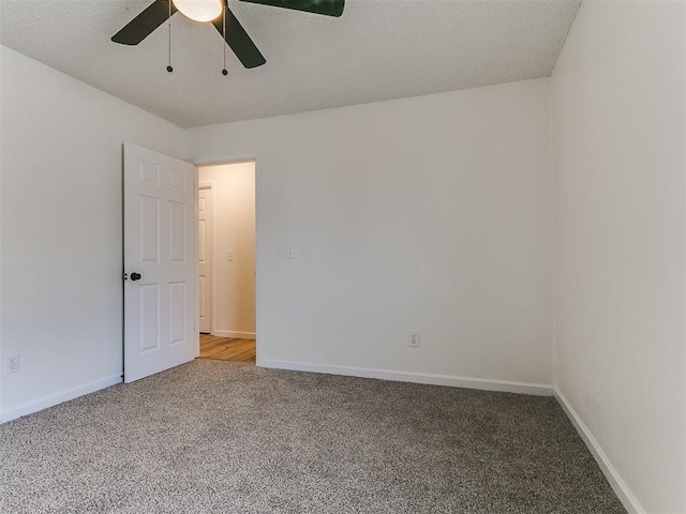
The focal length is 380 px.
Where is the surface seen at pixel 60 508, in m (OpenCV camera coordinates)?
(-1.13, 1.00, 1.50)

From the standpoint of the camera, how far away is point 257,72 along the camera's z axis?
2697mm

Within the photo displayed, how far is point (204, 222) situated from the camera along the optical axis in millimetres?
5039

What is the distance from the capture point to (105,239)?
3014mm

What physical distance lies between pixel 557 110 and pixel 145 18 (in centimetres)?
253

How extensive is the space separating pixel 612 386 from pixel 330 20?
7.58 ft

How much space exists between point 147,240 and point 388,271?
2.11 meters

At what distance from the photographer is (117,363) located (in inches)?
122

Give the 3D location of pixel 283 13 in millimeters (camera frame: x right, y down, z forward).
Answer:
(-323, -1324, 2047)

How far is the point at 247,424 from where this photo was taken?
2271mm

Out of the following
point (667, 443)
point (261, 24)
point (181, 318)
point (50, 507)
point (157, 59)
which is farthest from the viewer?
point (181, 318)

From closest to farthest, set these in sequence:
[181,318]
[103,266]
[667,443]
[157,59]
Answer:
1. [667,443]
2. [157,59]
3. [103,266]
4. [181,318]

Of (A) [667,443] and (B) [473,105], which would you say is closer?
(A) [667,443]

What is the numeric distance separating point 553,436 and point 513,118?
219 cm

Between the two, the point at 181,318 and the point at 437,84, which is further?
the point at 181,318

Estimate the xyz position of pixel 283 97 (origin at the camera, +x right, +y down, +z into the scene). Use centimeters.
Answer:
(-50, -133, 314)

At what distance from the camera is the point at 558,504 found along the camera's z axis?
1.51 metres

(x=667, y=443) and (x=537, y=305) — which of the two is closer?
(x=667, y=443)

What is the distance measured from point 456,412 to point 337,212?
183 centimetres

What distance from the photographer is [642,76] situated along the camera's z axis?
135 cm

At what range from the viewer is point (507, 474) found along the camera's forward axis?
172 cm

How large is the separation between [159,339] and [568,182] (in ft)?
11.3

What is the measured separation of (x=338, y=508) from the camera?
150 cm
